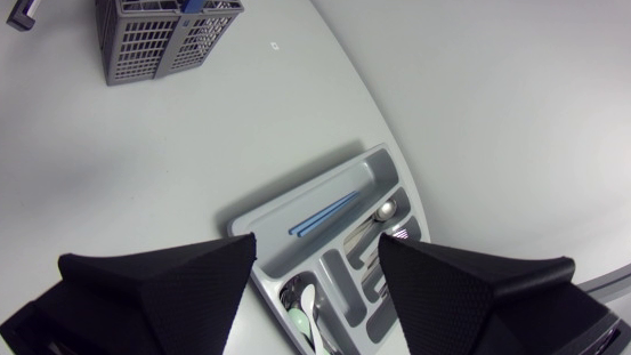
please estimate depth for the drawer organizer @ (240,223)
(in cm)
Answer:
It's about 26.8 cm away.
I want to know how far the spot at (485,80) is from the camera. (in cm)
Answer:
Looks like 48.9 cm.
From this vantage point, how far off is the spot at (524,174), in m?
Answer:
Depth: 0.514 m.
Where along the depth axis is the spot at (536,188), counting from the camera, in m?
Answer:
That's 0.503 m.
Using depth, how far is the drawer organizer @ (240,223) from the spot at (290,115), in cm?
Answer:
approx 22.0 cm
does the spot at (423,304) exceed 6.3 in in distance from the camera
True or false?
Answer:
false
